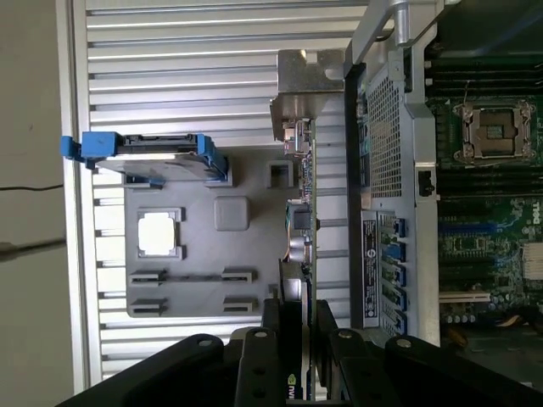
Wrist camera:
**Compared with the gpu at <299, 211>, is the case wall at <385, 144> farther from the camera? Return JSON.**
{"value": true}

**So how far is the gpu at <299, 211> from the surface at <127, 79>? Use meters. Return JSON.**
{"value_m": 0.355}

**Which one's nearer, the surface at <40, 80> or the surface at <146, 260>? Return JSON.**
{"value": "surface at <146, 260>"}

